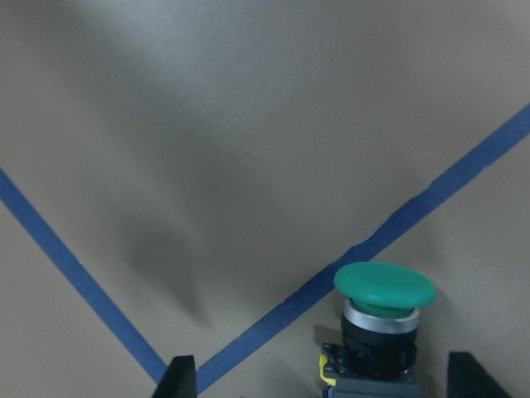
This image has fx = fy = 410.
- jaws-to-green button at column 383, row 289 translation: Right 24 millimetres, up 30 millimetres, back 2 millimetres.
